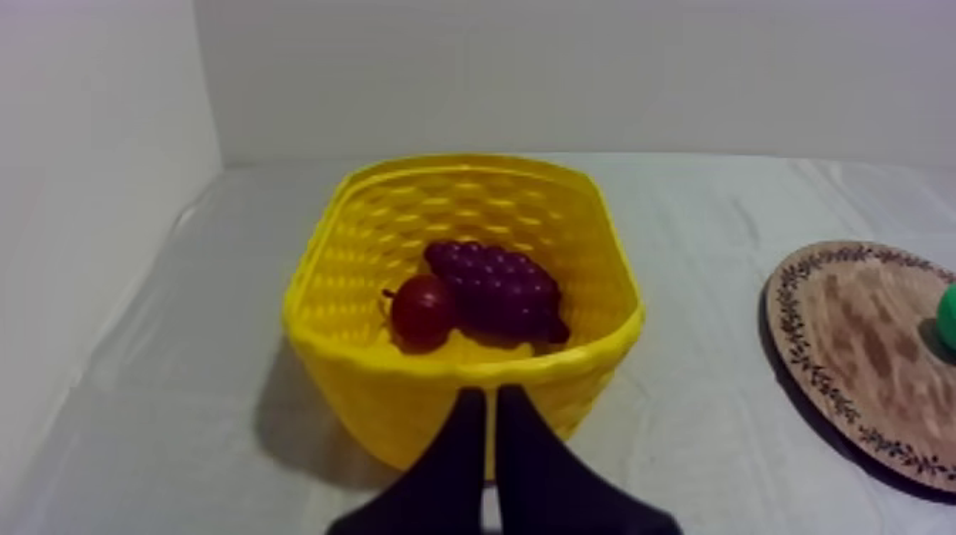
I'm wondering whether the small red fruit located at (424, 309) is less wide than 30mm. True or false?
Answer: false
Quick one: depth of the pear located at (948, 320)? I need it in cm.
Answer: Maybe 34.9cm.
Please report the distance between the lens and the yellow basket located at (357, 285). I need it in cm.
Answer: About 39.3cm from the camera.
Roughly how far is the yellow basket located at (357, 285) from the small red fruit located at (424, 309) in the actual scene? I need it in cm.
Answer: Roughly 5.4cm in a straight line.
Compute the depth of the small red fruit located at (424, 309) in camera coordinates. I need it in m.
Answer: It's 0.382m away.
